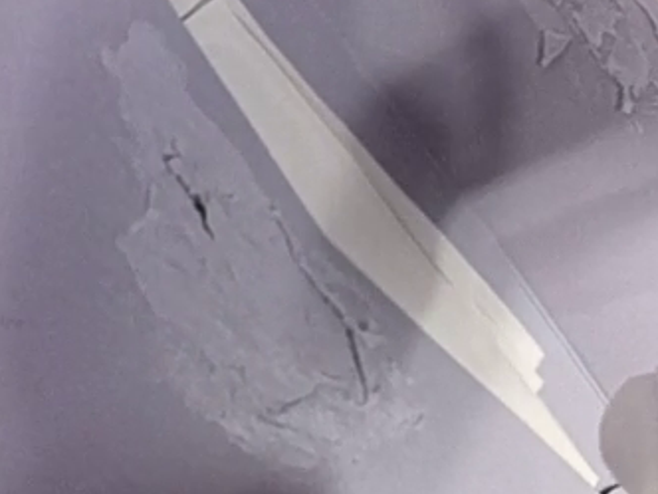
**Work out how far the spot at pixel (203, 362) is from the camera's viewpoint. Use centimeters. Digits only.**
10.2

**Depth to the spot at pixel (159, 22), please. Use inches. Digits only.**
3.9

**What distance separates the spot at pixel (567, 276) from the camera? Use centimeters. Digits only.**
13.5

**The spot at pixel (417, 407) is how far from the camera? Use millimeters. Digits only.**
120

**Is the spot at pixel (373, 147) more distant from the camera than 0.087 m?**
Yes

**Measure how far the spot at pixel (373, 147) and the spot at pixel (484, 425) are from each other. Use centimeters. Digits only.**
5.8

